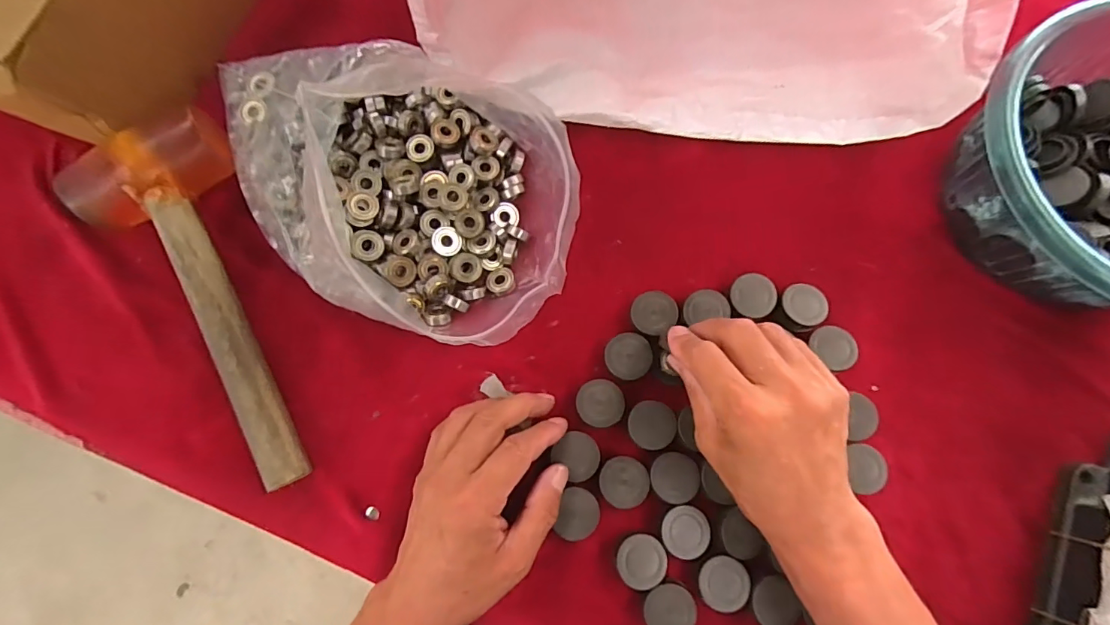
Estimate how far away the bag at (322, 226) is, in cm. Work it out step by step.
Opposite edges: (238, 184), (580, 184)
True span ≈ 24.0 cm
Span in the image = 580 − 238 = 342 px
Focal length ≈ 480 px
Distance from the camera = focal length × true span / span in the image = 480 × 24.0 / 342 = 33.7 cm
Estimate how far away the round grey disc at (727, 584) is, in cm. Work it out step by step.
Opposite edges: (724, 555), (724, 613)
True span ≈ 3.8 cm
Span in the image = 613 − 555 = 58 px
Distance from the camera = focal length × true span / span in the image = 480 × 3.8 / 58 = 31.4 cm
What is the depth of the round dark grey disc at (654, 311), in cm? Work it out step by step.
Opposite edges: (629, 314), (679, 314)
True span ≈ 3.7 cm
Span in the image = 679 − 629 = 50 px
Distance from the camera = focal length × true span / span in the image = 480 × 3.7 / 50 = 35.5 cm
